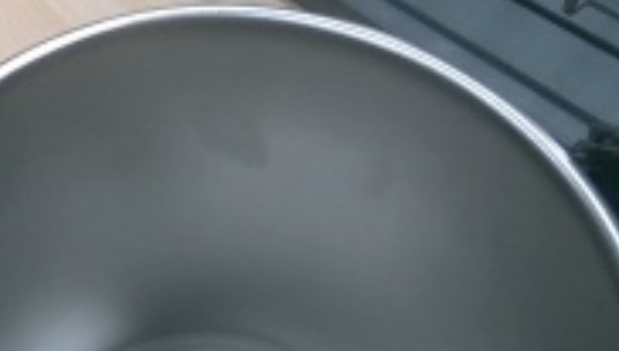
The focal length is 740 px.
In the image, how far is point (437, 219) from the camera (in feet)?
0.301

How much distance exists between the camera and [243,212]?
9.7 cm

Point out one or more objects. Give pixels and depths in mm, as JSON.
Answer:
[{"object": "steel cup", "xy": [249, 264], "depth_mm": 100}]

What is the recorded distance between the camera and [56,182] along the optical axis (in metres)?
0.085

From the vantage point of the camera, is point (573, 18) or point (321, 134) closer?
point (321, 134)

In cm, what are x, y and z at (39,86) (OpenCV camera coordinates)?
(-3.0, -1.0, 7.8)

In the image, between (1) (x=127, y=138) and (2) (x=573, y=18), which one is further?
(2) (x=573, y=18)

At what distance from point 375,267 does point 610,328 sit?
27 mm

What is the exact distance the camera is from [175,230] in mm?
96

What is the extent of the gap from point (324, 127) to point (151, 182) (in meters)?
0.023

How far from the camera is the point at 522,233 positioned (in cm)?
8.6

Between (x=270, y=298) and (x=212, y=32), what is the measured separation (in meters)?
0.037

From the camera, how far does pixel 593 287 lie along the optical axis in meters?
0.081

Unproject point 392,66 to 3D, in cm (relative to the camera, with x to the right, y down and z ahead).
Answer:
(0.9, -1.3, 8.7)

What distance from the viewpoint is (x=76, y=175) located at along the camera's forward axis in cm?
8.6

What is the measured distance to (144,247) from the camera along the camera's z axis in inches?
3.76

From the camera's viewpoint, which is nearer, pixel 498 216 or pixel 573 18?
pixel 498 216

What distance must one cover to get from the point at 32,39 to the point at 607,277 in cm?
20.9
